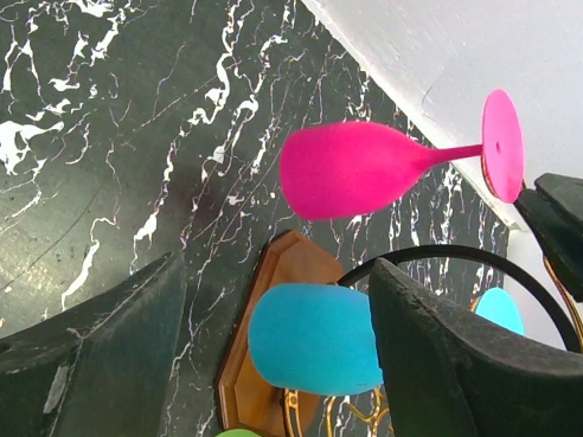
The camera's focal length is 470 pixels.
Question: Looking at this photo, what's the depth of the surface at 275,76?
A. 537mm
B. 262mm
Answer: A. 537mm

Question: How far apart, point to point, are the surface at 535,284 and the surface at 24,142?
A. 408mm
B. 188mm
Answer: A. 408mm

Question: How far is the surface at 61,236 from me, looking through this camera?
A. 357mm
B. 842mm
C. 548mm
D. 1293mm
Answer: A. 357mm

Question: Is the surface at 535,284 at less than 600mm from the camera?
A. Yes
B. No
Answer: A. Yes

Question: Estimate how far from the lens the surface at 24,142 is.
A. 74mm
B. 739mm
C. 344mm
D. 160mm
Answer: C. 344mm

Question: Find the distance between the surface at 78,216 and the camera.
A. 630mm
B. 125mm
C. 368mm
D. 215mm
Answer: C. 368mm

